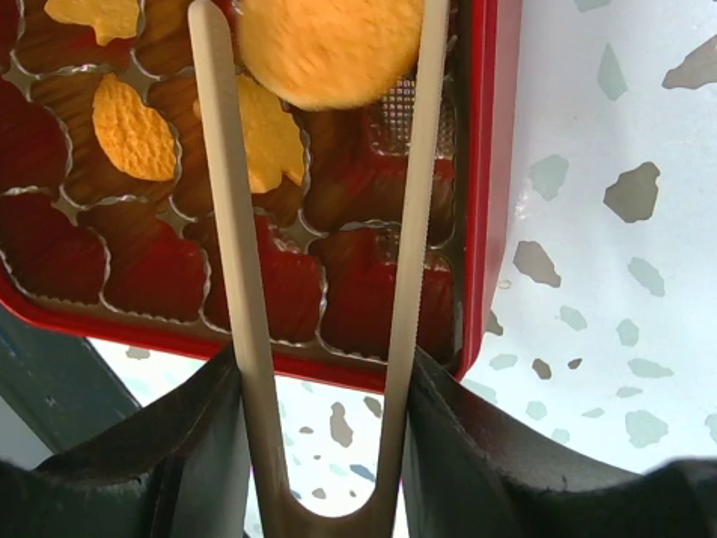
* **depth to the spot at (527, 204):** 19.4 cm
* **distance camera to the spot at (689, 442):** 22.6 cm
* **the spot at (640, 101) depth (from camera):** 16.7 cm
